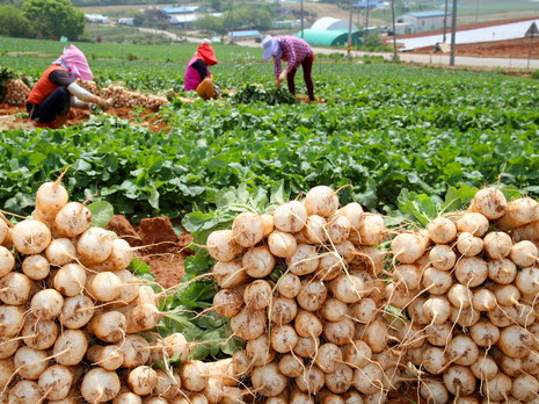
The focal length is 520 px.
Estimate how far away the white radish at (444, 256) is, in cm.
264.3
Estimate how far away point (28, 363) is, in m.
2.248
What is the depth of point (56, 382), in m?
2.229
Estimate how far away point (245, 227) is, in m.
2.545
